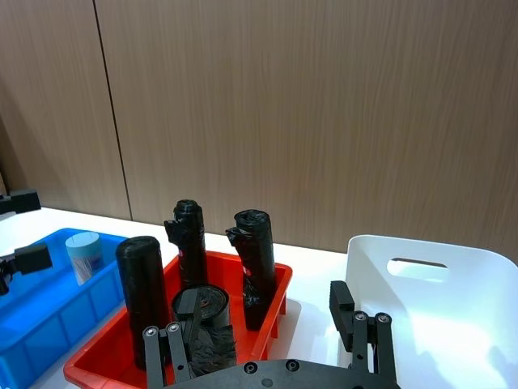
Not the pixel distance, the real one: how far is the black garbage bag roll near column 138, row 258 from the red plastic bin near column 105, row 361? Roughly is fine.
13 cm.
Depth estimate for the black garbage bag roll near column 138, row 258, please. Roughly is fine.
32 cm.
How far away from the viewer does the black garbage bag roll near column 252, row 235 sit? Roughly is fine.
38 cm.
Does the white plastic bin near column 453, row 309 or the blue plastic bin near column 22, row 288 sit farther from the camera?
The blue plastic bin.
